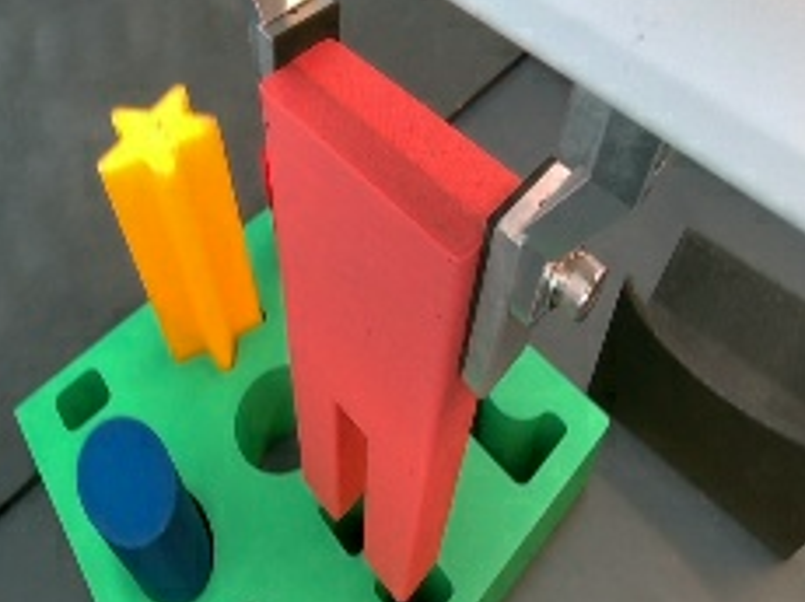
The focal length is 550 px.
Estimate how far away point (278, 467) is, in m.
0.334
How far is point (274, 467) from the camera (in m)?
0.334
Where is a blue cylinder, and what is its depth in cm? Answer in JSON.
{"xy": [131, 491], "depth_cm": 21.8}
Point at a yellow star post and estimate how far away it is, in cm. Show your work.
Pixel: (169, 183)
Edges: (130, 251), (236, 216)
Size in pixels = sqrt((236 - 130)^2 + (251 - 216)^2) = 112 px
Real size: about 5.2 cm
Distance from the camera = focal length * real size / size in pixels = 550 * 5.2 / 112 = 25.5 cm
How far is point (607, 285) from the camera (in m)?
0.383
